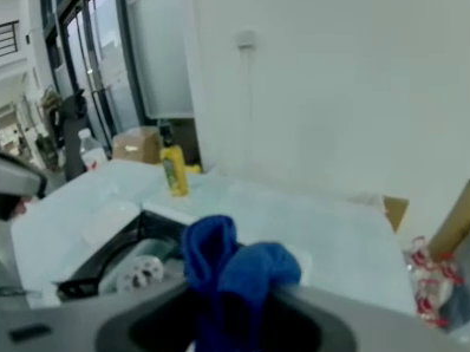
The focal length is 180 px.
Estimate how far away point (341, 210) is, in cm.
39.6
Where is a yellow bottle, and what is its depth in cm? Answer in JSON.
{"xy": [171, 156], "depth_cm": 44.0}
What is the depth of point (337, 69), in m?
0.63
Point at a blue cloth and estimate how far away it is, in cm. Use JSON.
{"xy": [229, 278], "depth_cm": 8.6}
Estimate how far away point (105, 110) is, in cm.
198.2
